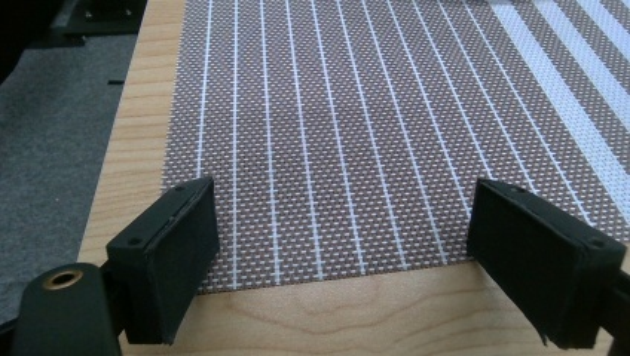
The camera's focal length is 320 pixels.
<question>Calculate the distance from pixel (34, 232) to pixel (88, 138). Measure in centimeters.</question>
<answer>Approximately 27.3 centimeters.</answer>
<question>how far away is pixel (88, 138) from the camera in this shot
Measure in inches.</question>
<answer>Somewhere near 34.9 inches.</answer>
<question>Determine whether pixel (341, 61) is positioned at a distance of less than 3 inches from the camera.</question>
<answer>no</answer>
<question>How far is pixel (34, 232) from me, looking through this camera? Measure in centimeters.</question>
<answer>I'd estimate 76.0 centimeters.</answer>
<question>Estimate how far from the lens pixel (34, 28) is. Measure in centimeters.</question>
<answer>Around 93.8 centimeters.</answer>
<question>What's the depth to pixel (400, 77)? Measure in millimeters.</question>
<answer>Somewhere near 138 millimeters.</answer>
